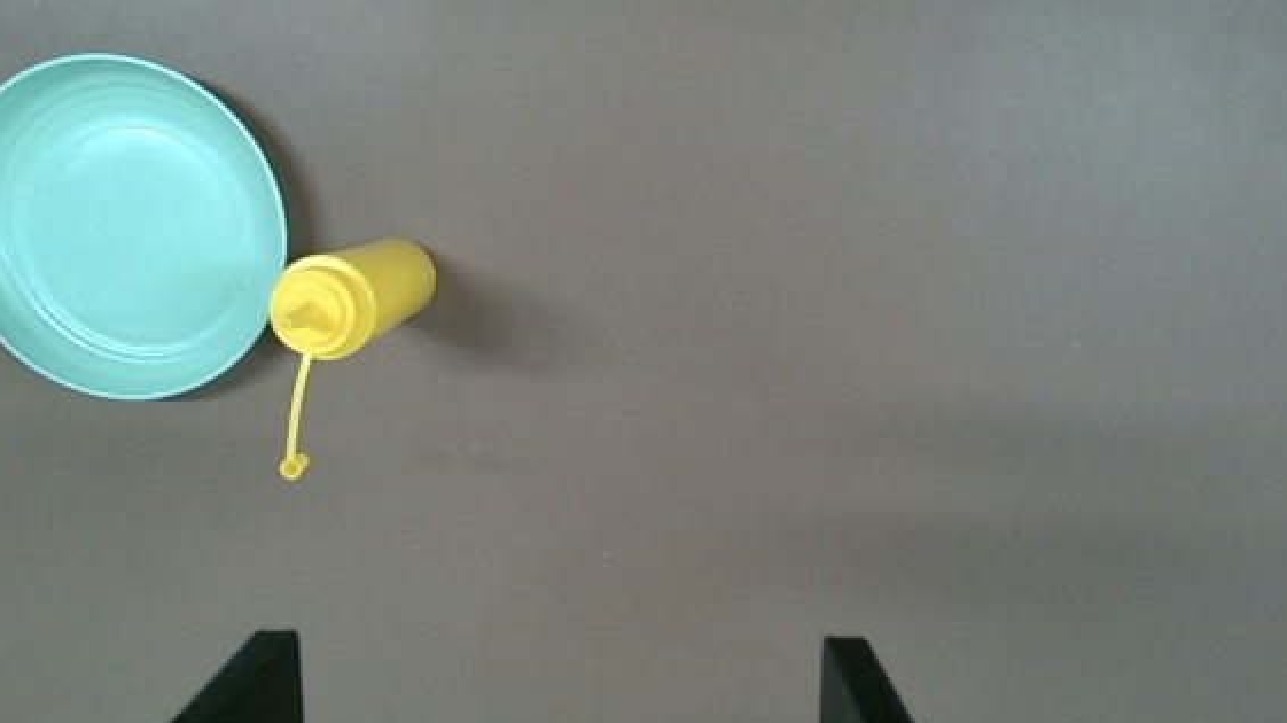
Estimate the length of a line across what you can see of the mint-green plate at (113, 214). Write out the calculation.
Real span ≈ 19.8 cm
Edge pixels: (62, 384), (163, 67)
Span in the image = √((163 - 62)² + (384 - 67)²) = 333 px
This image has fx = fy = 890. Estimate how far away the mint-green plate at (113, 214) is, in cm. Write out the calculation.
Depth = focal length · real span / span in the image = 890 · 19.8 / 333 = 52.9 cm
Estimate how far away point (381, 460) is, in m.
0.56
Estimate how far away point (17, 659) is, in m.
0.59
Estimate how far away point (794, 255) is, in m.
0.53
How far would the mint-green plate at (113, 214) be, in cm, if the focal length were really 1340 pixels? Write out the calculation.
Depth = focal length · real span / span in the image = 1340 · 19.8 / 333 = 79.7 cm
